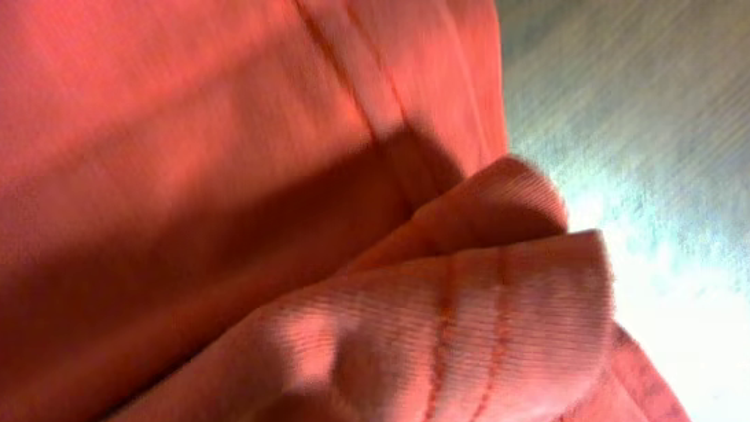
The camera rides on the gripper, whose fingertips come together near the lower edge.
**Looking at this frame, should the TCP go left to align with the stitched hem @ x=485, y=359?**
no

